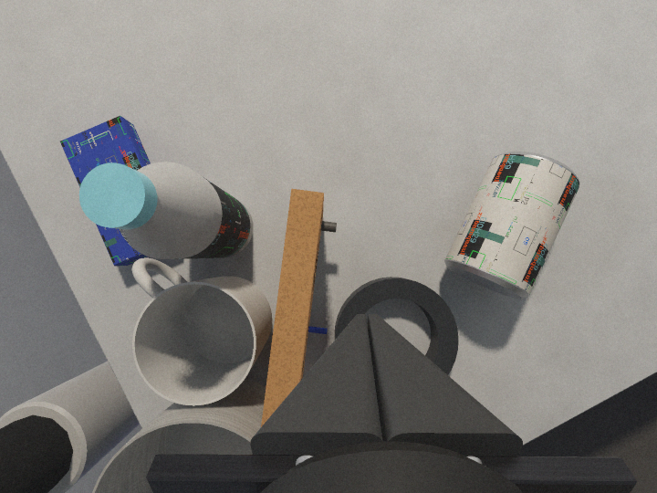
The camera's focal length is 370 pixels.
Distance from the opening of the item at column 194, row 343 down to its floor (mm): 92 mm
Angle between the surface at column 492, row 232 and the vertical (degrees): 52°
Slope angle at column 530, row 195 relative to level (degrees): 15°
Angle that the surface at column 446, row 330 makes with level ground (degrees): 0°
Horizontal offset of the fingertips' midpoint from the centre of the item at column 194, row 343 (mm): 113 mm
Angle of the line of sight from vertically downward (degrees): 2°
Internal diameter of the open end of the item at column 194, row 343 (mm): 84 mm
